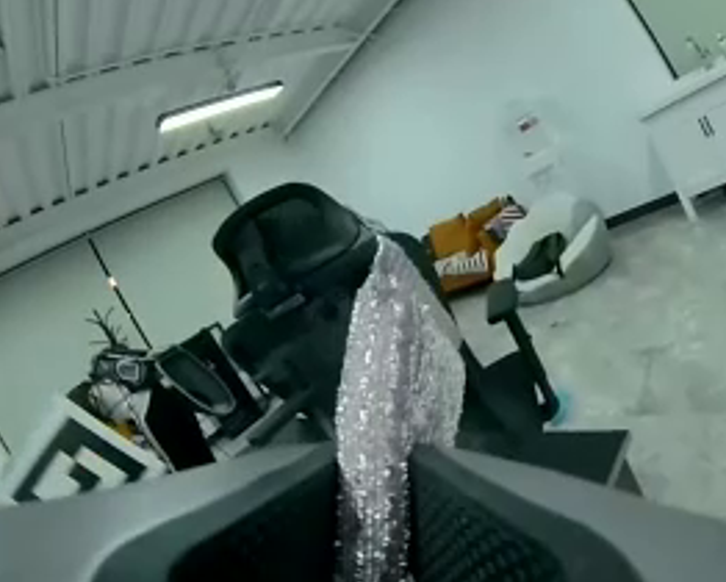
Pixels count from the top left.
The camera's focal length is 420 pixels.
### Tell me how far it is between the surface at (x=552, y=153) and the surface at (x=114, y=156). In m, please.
4.01 m.

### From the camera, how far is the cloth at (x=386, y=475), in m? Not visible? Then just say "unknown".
0.10 m.

